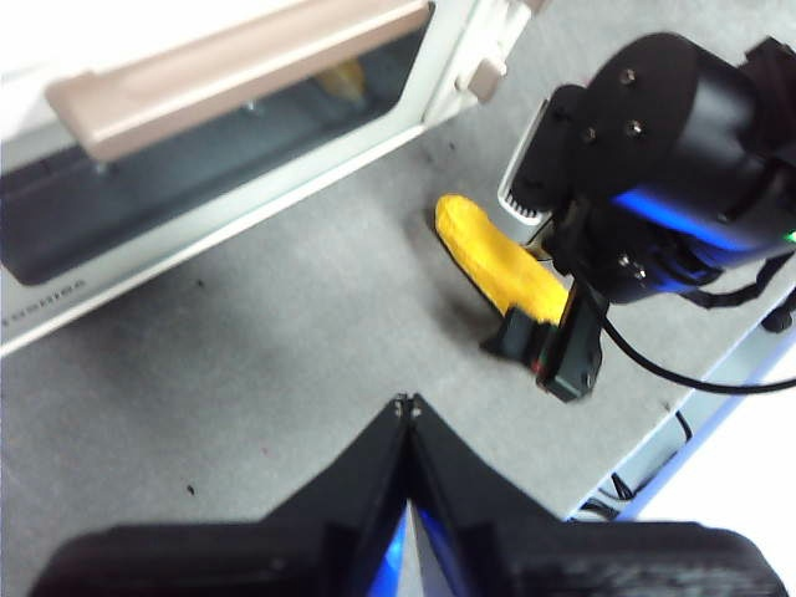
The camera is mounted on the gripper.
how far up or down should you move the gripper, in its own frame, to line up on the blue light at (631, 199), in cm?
3.1 cm up
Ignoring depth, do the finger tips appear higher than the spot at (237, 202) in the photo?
no
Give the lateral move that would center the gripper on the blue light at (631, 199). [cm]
8.4 cm to the right
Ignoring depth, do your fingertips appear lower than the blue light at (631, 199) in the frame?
yes
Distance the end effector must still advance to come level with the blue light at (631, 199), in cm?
11.0 cm
